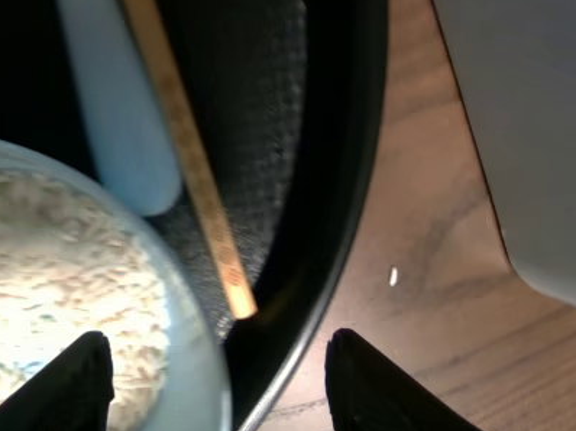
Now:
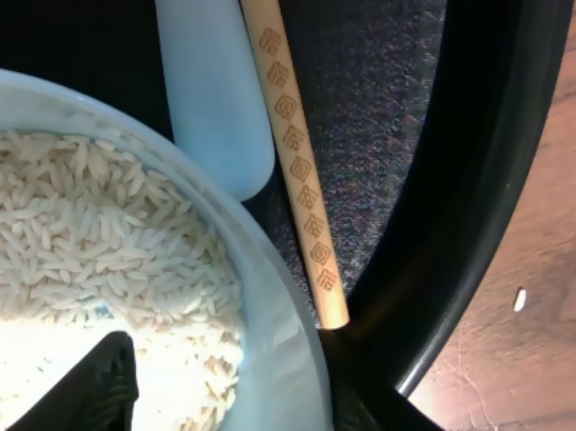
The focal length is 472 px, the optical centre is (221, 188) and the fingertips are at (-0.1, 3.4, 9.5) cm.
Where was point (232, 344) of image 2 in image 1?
[161, 333]
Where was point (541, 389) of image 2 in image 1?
[418, 348]
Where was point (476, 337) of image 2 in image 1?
[363, 310]
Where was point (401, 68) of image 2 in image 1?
[276, 98]
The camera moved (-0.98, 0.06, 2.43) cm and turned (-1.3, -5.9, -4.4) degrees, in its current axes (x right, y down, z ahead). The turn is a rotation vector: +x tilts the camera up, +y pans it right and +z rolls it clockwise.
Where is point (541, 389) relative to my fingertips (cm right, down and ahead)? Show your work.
In image 1: (418, 348)
Lens distortion: small
Without the rotation = (418, 348) rotated by (1.3, 5.9, 4.4) degrees = (463, 361)
Parallax in x = 463 - 541 = -78 px
Pixels from centre = 463 - 221 = 242 px
Depth = (focal length * move right - pixels from centre * move ahead) / parallax = (472 * (-0.98) - 242 * 2.43) / (-78) = (-462.56 - 588.06) / (-78) = -1050.62 / (-78) = 13.5 cm
Right of the camera: about 9.3 cm
Down from the camera: about 5.8 cm
Offset = (right, down, depth) - fingertips = (9.3, 5.8, 13.5) - (-0.1, 3.4, 9.5) = (9.4, 2.4, 4.0) cm
Would the fingertips close on that exact spot? no
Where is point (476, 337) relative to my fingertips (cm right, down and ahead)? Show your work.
In image 1: (363, 310)
Lens distortion: small
Without the rotation = (363, 310) rotated by (1.3, 5.9, 4.4) degrees = (407, 316)
Parallax in x = 407 - 476 = -69 px
Pixels from centre = 407 - 221 = 186 px
Depth = (focal length * move right - pixels from centre * move ahead) / parallax = (472 * (-0.98) - 186 * 2.43) / (-69) = (-462.56 - 451.98) / (-69) = -914.54 / (-69) = 13.3 cm
Right of the camera = (x - centre x) * depth / focal length = (476 - 221) * 13.3 / 472 = 7.2 cm
Down from the camera = (y - centre y) * depth / focal length = (337 - 188) * 13.3 / 472 = 4.2 cm
Offset = (right, down, depth) - fingertips = (7.2, 4.2, 13.3) - (-0.1, 3.4, 9.5) = (7.3, 0.8, 3.8) cm
Would the fingertips close on that exact spot? no
